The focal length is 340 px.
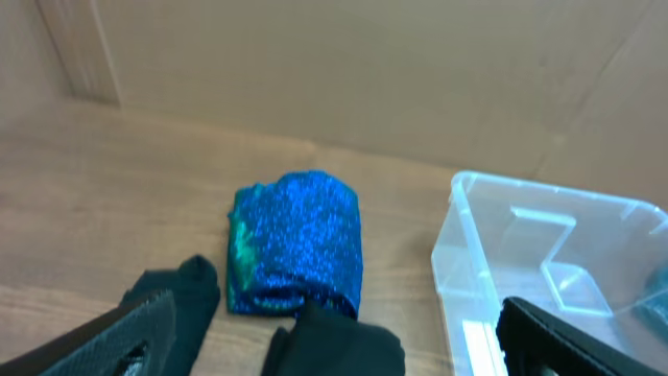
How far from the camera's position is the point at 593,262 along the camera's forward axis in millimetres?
487

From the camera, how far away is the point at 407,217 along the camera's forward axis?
54.2 centimetres

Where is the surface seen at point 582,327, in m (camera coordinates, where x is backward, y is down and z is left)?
(-0.440, 0.182, -0.325)

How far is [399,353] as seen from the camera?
33.9 cm

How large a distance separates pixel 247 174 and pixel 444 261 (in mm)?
331

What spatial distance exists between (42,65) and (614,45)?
0.948 meters

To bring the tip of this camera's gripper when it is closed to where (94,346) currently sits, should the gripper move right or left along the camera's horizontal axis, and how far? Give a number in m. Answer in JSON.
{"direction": "left", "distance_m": 0.047}

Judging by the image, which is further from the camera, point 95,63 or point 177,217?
point 95,63

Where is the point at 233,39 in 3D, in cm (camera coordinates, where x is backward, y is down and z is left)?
(-54.8, -24.3, 16.5)

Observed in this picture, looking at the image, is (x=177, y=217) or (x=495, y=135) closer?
(x=177, y=217)

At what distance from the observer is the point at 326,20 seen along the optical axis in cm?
51.9

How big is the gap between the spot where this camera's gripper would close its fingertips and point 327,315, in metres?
0.255

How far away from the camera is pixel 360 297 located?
424 mm

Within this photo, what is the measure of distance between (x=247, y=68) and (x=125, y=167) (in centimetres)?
25.4

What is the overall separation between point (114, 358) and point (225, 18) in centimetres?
56.2

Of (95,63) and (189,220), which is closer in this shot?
(189,220)

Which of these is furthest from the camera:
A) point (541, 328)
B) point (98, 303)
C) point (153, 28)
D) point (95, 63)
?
point (95, 63)

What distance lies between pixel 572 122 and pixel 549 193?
258 millimetres

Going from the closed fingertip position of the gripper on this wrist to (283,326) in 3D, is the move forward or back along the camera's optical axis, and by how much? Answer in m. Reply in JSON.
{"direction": "forward", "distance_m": 0.286}

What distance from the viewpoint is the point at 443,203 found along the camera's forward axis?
1.908 ft

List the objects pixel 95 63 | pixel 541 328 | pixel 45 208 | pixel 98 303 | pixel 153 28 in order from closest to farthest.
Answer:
pixel 541 328 → pixel 98 303 → pixel 45 208 → pixel 153 28 → pixel 95 63

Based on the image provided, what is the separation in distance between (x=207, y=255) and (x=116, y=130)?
1.092 feet

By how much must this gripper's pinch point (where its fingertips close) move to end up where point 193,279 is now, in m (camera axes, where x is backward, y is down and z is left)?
(-0.268, 0.064, 0.151)

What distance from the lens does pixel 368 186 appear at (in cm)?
58.4

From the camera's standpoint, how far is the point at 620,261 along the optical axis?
457mm

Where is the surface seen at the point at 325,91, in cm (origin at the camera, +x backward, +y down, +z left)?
(-59.3, -17.1, 1.7)

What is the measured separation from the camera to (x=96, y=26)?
21.83 inches
